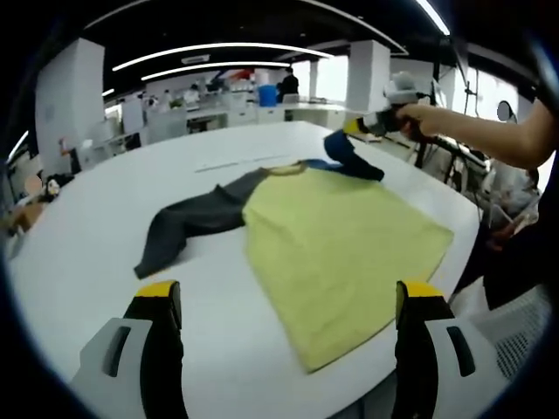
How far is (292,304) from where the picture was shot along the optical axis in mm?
187

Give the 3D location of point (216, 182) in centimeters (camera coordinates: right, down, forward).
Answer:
(-17.1, -5.5, 42.4)

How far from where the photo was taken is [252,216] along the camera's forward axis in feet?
1.007

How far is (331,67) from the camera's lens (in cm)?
455.9

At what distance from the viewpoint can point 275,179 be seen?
42.8cm

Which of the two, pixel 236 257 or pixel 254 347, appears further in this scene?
pixel 236 257

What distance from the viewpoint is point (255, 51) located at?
4565mm

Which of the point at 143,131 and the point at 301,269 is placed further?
the point at 143,131

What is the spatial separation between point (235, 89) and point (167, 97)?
7.330ft

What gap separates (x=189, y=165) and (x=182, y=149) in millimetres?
227

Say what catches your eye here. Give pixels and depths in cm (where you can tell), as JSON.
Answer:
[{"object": "blue bin", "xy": [267, 94], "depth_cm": 234.3}, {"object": "white table", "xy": [79, 227]}]

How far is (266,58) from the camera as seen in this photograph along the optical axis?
5151 millimetres

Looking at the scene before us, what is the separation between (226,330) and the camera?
15.5 centimetres

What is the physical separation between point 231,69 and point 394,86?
6.783m

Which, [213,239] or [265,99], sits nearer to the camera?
[213,239]

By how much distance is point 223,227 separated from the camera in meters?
0.285

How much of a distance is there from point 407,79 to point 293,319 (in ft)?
1.403

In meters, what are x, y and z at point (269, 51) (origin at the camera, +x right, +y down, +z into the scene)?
(-0.598, -5.253, 4.704)
